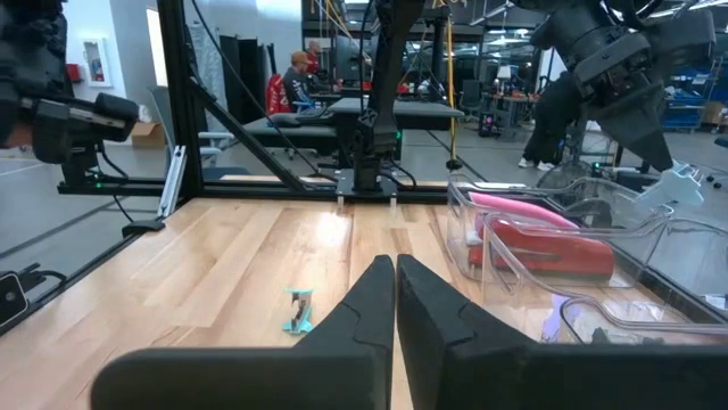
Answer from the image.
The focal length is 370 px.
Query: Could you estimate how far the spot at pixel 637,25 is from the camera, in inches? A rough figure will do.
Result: about 15 in
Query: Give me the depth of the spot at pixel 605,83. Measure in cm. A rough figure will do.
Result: about 35 cm
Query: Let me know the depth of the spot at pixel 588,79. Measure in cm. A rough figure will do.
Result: about 35 cm
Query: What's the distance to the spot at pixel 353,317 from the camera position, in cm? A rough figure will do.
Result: about 7 cm
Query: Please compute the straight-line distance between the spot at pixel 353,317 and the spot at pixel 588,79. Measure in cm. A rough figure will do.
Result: about 38 cm
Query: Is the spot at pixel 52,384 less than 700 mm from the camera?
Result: yes
